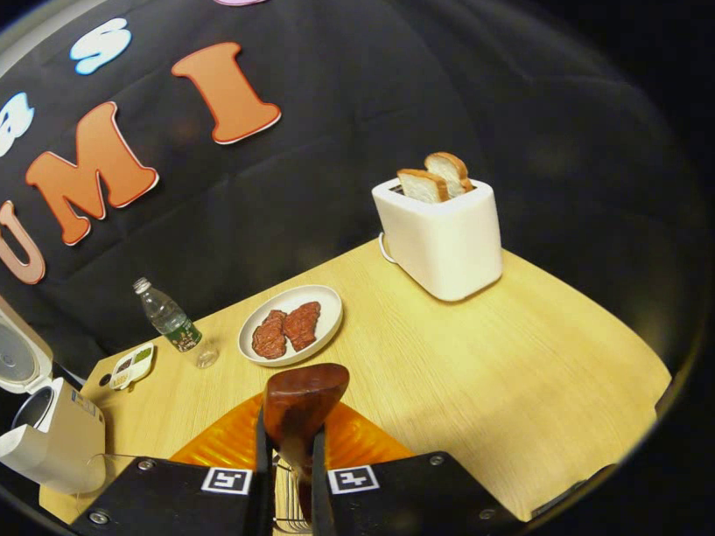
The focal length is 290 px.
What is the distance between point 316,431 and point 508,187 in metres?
0.728

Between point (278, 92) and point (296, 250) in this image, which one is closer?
point (278, 92)

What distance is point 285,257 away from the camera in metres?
0.640

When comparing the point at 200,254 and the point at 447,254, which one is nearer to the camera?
the point at 447,254

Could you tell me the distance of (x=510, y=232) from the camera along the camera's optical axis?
2.224 ft

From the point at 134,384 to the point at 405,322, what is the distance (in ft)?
1.974

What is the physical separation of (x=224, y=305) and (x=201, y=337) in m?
0.225

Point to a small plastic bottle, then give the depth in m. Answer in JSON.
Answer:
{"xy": [171, 321], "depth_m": 0.387}

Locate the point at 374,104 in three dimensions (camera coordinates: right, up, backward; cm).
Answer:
(6.3, 40.9, -52.6)

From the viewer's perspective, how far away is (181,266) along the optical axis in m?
0.569

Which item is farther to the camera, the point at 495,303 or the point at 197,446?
the point at 495,303

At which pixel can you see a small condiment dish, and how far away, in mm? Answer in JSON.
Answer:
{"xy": [131, 367], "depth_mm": 468}

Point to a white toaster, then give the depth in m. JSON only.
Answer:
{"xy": [442, 238], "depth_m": 0.326}

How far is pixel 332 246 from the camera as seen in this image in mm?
660

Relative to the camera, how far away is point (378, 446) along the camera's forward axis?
0.297ft

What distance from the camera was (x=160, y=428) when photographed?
0.998 ft

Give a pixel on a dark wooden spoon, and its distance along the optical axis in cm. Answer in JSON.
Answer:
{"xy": [304, 393], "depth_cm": 8.6}

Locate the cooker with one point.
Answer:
[50, 439]

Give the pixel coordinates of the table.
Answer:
(512, 386)

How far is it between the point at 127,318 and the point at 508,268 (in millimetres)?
928

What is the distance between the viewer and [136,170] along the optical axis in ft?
1.398

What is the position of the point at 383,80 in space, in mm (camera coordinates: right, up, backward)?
(96, 480, -501)

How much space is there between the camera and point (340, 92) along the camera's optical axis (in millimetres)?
494
